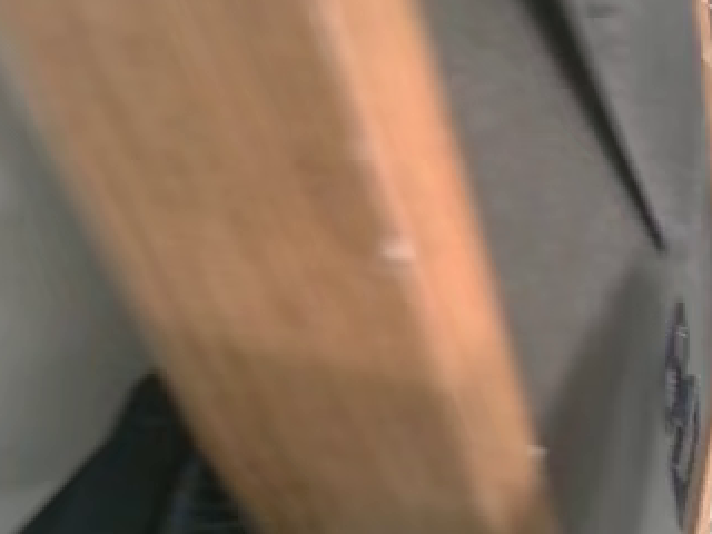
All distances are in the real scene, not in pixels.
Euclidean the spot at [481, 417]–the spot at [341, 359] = 10 millimeters
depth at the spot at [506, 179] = 64 millimeters
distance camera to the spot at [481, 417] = 56 millimeters
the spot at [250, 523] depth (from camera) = 70 millimeters
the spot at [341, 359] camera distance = 57 millimeters
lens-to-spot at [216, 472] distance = 70 millimeters
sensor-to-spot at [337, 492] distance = 63 millimeters
